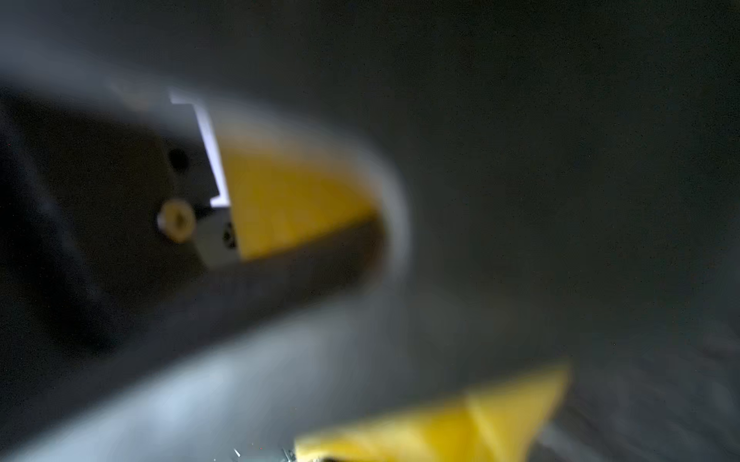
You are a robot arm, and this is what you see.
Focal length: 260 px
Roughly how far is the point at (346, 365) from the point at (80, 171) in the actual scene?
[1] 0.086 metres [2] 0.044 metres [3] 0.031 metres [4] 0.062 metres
2

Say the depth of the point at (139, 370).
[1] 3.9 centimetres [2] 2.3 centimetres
2

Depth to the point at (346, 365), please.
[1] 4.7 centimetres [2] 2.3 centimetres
2

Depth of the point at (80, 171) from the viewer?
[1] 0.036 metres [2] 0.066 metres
1

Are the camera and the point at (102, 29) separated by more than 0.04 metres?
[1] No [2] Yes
1

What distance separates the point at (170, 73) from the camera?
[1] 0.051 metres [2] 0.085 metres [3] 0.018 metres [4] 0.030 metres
3

